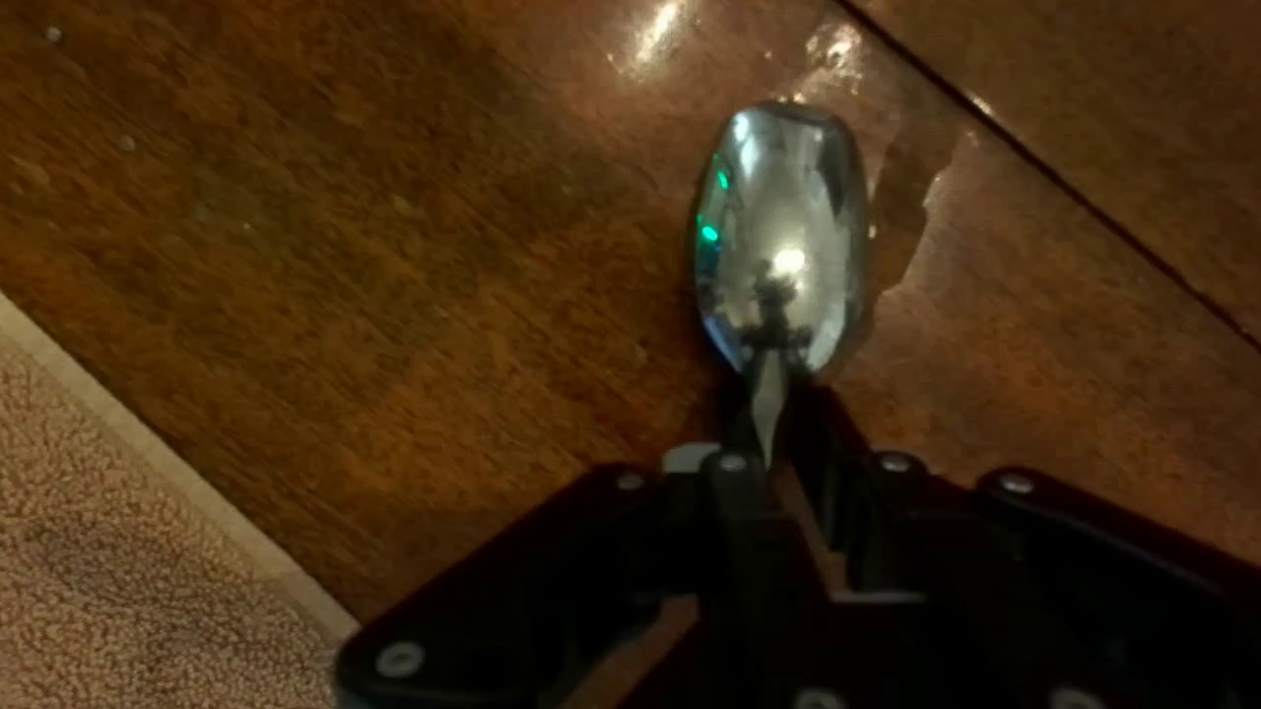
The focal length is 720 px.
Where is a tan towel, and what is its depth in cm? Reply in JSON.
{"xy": [164, 613], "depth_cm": 17.6}
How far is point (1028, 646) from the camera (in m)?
0.076
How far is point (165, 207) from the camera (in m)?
0.166
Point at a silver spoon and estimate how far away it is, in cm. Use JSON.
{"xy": [781, 205], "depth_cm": 15.2}
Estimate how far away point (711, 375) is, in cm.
17.0
